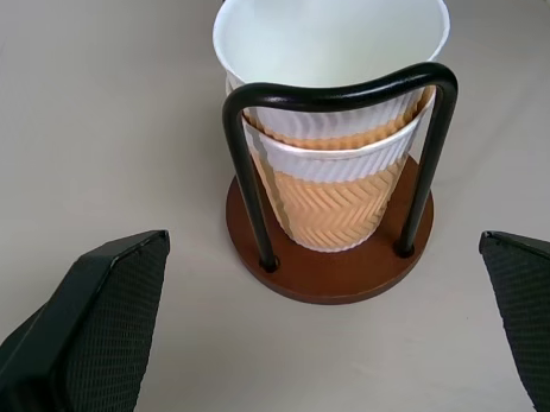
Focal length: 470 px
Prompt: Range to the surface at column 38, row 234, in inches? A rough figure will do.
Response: 10 in

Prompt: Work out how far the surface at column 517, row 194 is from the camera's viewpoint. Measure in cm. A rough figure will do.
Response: 24 cm

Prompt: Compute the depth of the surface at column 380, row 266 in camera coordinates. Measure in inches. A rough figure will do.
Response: 9 in

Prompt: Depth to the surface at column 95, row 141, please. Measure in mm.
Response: 284 mm

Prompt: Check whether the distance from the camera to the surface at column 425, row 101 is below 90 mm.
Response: Nope

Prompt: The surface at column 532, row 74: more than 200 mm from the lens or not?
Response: Yep

